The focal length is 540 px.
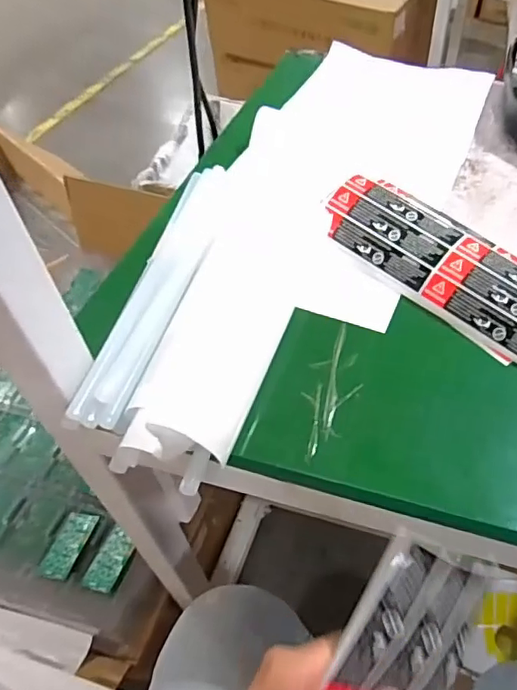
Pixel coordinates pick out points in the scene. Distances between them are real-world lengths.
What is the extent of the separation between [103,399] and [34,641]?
611 millimetres

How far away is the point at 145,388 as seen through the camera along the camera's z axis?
373mm

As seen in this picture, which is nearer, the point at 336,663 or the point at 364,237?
the point at 336,663

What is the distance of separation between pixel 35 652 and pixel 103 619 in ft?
0.423

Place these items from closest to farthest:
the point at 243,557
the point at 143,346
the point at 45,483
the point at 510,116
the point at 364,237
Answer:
the point at 143,346 < the point at 364,237 < the point at 510,116 < the point at 45,483 < the point at 243,557

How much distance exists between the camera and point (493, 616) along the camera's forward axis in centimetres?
91.2

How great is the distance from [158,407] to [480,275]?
0.878ft

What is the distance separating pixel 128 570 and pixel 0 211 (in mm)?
600

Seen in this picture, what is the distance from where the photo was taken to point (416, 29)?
74.95 inches

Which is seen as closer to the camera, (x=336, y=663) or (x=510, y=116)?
(x=336, y=663)

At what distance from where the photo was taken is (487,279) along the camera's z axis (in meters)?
0.417

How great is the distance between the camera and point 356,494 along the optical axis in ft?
1.140

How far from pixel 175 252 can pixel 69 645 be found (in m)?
0.638

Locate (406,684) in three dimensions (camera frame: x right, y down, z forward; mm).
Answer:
(84, 190, 280)

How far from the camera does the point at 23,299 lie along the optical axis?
34.3 cm

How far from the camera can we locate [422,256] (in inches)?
17.47

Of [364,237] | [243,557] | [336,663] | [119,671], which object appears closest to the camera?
[336,663]

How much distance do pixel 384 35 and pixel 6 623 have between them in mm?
1837

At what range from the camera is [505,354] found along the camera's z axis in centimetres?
39.6

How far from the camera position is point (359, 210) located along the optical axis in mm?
481

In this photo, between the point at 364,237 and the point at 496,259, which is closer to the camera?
the point at 496,259

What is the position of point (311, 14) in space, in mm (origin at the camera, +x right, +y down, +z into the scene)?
(202, -1085, 1883)

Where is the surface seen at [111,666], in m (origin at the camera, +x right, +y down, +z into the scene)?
(-0.194, 0.448, 0.763)
